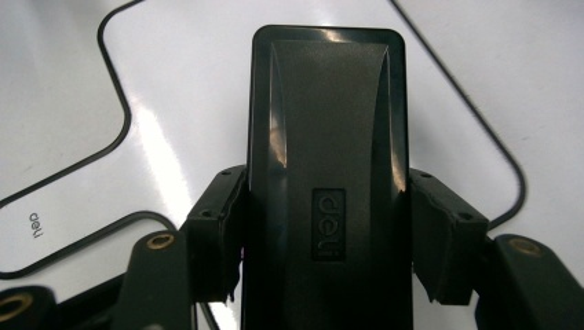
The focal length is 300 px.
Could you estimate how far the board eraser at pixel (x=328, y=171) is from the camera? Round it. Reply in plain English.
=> The z-distance from the camera to the board eraser at pixel (x=328, y=171) is 8 cm.
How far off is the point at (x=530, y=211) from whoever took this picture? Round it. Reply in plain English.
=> In camera coordinates, the point at (x=530, y=211) has a depth of 14 cm.
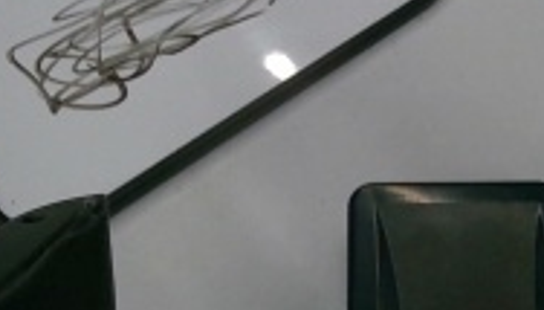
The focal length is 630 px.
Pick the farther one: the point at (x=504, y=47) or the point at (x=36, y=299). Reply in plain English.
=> Depth comparison of the point at (x=504, y=47) and the point at (x=36, y=299): the farther is the point at (x=504, y=47).
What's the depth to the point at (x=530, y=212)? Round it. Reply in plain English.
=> The scene depth at the point at (x=530, y=212) is 13 cm.
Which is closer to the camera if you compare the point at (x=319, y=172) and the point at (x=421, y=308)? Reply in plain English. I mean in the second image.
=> Between the point at (x=421, y=308) and the point at (x=319, y=172), the nearer to the camera turns out to be the point at (x=421, y=308).
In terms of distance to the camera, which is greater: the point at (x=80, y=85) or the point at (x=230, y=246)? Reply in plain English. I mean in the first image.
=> Looking at the point at (x=80, y=85) and the point at (x=230, y=246), the one further back is the point at (x=80, y=85).
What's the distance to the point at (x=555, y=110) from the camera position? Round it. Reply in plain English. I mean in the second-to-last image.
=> The scene depth at the point at (x=555, y=110) is 15 cm.
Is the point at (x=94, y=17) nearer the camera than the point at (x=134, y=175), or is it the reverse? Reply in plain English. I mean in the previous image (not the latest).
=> Between the point at (x=94, y=17) and the point at (x=134, y=175), the one closer to the camera is the point at (x=134, y=175).
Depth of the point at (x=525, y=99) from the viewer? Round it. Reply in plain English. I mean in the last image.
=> The distance from the camera to the point at (x=525, y=99) is 18 cm.
